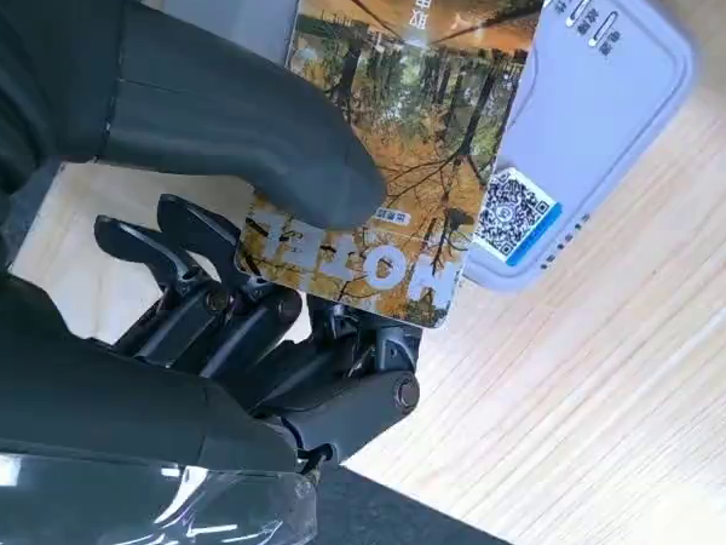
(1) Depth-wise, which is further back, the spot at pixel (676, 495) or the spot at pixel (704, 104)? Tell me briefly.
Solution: My answer is the spot at pixel (676, 495).
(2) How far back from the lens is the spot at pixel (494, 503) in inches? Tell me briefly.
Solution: That's 9.1 in.
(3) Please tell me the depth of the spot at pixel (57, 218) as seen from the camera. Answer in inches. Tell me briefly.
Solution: I'd say 6.8 in.
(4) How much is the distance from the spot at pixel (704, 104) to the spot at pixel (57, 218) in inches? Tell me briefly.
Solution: Best guess: 8.2 in.
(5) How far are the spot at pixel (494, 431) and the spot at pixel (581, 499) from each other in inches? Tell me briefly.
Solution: Roughly 2.5 in.
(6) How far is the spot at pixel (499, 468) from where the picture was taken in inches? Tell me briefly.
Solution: Roughly 8.8 in.
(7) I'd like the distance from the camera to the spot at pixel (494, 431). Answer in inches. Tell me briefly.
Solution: Roughly 8.4 in.
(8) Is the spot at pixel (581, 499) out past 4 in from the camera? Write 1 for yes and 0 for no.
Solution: 1
